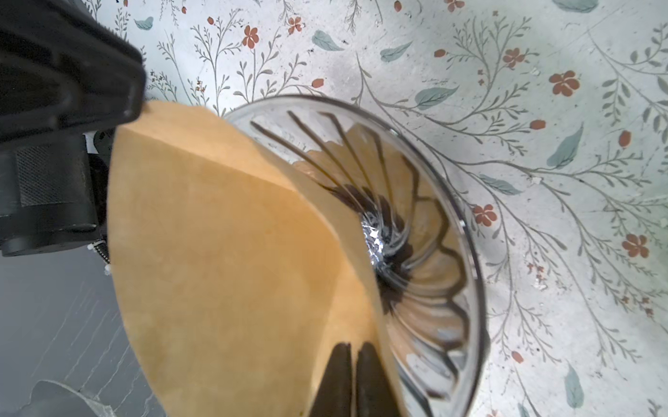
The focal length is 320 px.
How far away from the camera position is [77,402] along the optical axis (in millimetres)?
409

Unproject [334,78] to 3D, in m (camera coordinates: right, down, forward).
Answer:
(0.001, -0.102, 0.259)

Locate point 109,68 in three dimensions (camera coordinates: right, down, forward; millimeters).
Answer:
(-50, -30, 73)

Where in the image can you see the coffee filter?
(219,245)

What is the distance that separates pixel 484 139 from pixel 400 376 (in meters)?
0.176

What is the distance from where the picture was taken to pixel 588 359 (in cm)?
20.6

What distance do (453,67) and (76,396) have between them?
0.517 meters

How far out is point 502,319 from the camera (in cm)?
22.4

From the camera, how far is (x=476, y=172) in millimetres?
222

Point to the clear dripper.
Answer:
(438,216)

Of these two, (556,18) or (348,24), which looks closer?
(556,18)

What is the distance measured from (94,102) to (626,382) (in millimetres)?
295

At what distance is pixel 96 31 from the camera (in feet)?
0.238

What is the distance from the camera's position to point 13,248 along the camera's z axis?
0.218 meters

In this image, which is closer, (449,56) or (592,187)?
(592,187)

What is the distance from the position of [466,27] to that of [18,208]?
1.028 feet

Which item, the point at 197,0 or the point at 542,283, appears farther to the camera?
the point at 197,0

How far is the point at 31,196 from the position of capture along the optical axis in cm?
21.5

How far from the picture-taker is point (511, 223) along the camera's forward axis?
21.6 cm
